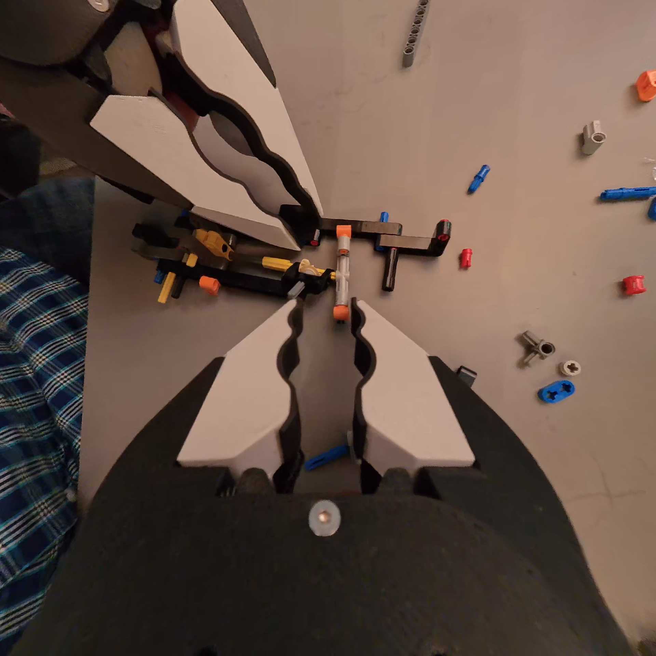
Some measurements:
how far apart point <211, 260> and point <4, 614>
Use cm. Around 18.7 cm.
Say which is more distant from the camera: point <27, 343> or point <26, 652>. Point <27, 343>.
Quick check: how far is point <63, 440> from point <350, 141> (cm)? Around 28.0 cm.
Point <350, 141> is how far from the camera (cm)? Around 18.8 cm.
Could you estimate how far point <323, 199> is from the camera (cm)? Around 18.3 cm.
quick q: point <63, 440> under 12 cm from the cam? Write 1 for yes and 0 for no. 0
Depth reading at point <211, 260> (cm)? Around 18.1 cm.
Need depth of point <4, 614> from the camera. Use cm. Around 11.6 cm.
